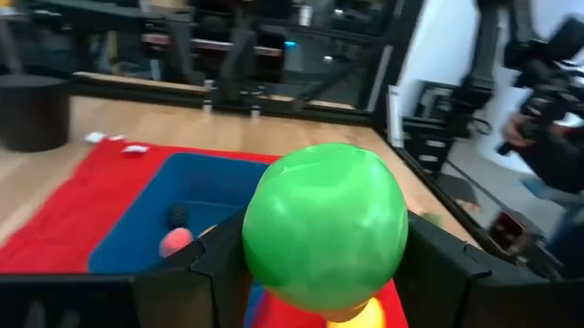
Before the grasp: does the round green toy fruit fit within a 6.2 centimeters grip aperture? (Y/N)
Y
